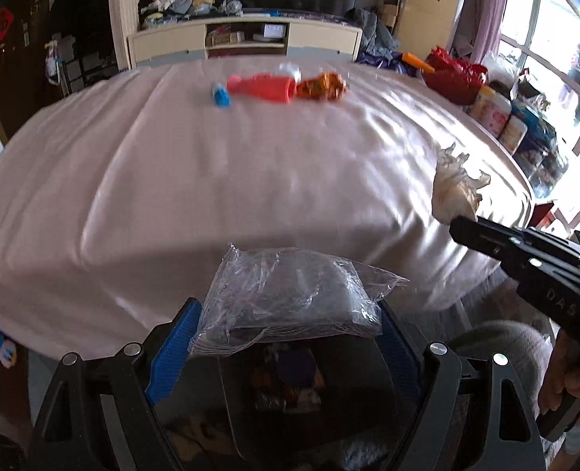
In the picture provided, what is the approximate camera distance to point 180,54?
1.04m

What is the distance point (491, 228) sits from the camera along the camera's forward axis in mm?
111

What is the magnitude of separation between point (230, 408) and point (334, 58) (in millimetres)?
1774

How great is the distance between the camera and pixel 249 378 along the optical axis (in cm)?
38.9

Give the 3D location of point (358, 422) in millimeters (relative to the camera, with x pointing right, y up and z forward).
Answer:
(131, -353, 346)

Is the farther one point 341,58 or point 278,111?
point 341,58

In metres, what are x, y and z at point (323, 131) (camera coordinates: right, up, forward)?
(0.035, 0.109, 0.239)

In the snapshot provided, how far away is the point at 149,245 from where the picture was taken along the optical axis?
13.9 cm

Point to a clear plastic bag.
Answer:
(286, 297)

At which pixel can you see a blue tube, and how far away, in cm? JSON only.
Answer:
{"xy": [221, 96], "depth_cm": 25.6}

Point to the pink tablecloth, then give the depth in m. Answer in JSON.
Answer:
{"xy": [207, 179], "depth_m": 0.177}

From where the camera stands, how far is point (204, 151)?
198mm

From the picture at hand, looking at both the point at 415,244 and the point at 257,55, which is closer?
the point at 415,244

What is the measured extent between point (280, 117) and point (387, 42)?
1.71 m

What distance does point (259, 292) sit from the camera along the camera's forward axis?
0.330ft

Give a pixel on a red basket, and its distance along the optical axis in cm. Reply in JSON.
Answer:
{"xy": [455, 76], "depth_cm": 38.9}

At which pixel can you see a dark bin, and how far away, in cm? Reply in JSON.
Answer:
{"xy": [286, 396], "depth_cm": 37.5}

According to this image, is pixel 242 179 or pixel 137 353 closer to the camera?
pixel 137 353

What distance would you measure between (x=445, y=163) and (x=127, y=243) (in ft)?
0.73

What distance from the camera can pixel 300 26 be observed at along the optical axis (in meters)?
1.05

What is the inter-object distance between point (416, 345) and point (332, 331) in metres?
0.04

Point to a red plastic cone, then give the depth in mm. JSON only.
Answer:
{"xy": [266, 88], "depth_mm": 265}

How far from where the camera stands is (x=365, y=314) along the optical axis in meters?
0.09
